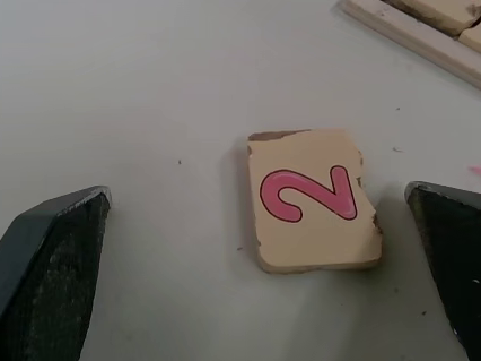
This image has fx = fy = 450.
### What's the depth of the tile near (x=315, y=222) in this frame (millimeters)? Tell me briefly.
The tile near (x=315, y=222) sits about 99 millimetres away.

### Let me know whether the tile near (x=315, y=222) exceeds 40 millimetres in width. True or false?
false

